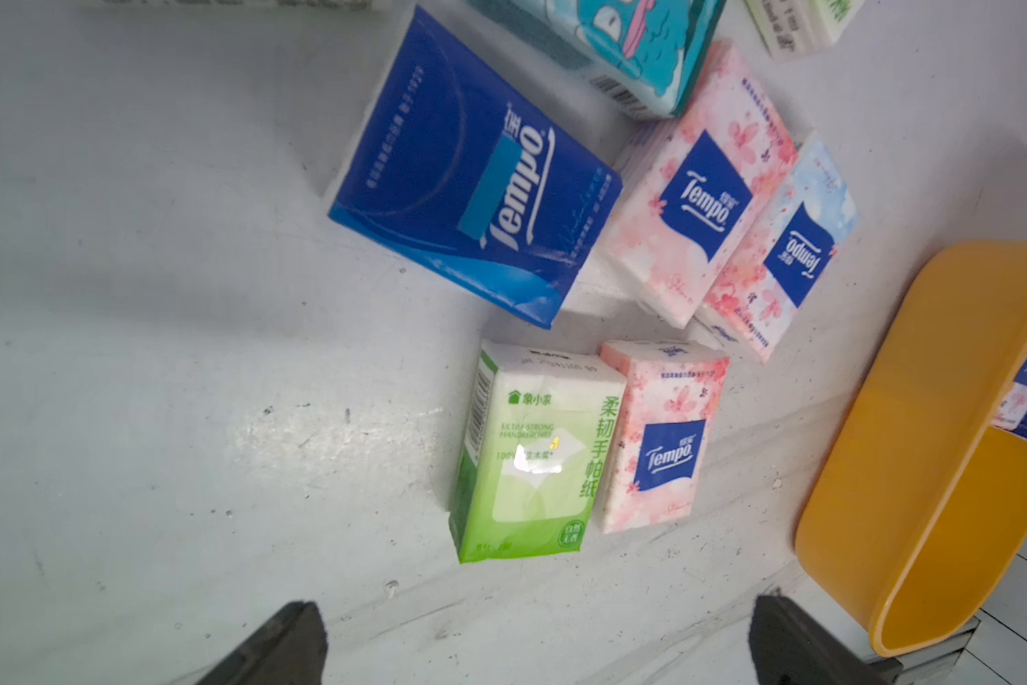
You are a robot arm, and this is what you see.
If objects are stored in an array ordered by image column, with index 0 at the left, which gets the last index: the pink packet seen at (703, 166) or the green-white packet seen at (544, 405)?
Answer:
The pink packet
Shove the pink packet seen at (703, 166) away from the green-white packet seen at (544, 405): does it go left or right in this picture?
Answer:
Right
